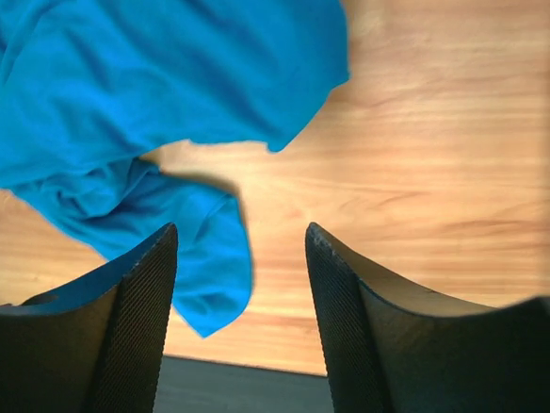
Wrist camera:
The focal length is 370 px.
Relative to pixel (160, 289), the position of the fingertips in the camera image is higher.
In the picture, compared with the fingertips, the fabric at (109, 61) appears higher.
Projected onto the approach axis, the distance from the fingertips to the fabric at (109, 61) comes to 105 mm.
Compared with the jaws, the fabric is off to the left.
